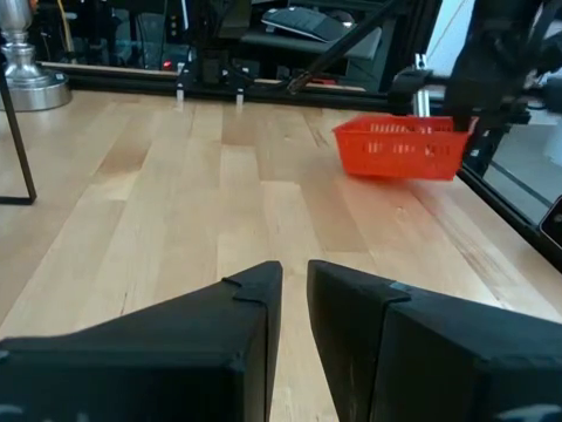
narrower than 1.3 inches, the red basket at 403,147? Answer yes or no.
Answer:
No.
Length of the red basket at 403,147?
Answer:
Approximately 5.5 inches.
